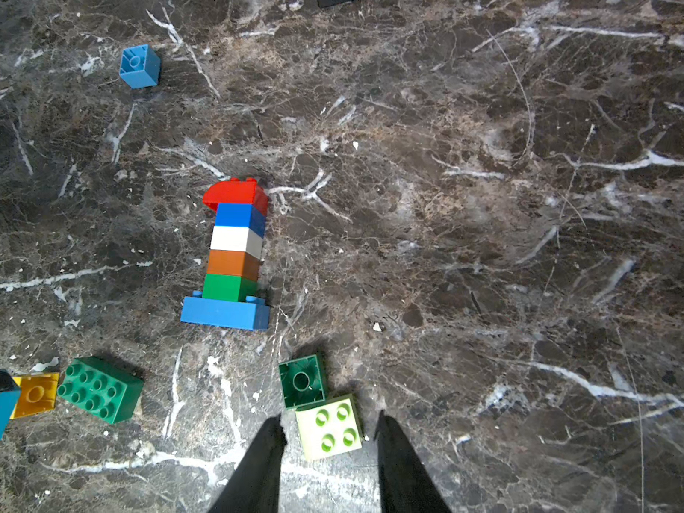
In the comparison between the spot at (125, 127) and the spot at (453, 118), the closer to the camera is the spot at (453, 118).
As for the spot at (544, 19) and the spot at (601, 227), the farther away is the spot at (544, 19).
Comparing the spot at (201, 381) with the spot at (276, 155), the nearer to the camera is the spot at (201, 381).
